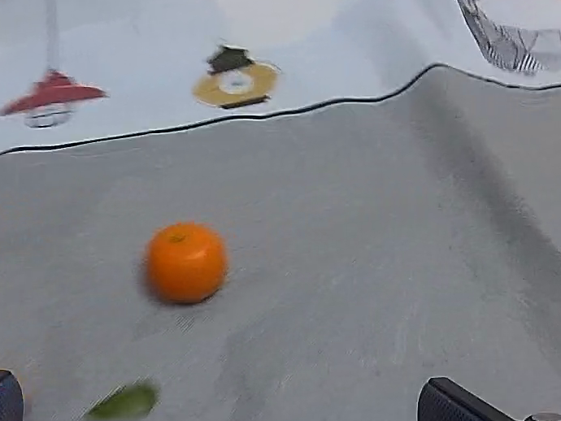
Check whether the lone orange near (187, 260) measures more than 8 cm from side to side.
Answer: No.
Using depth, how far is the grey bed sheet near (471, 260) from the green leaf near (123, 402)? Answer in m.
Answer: 0.179 m.
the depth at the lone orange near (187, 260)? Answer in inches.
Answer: 10.9 in.
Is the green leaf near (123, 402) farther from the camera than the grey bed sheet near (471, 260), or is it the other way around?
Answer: The grey bed sheet.
